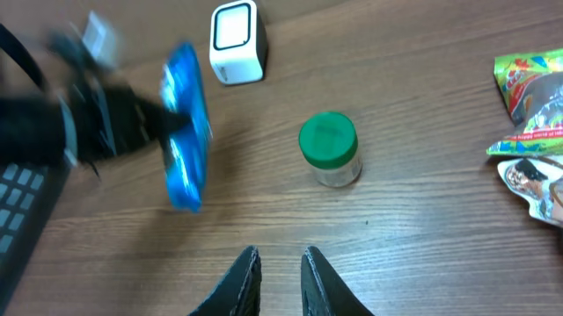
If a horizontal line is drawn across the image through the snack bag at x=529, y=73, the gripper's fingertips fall below it.
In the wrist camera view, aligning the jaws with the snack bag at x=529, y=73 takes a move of 281 mm right and 25 mm up.
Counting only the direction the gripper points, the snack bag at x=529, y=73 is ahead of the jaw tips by 260 mm.
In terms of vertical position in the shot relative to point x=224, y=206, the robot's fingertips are further down.
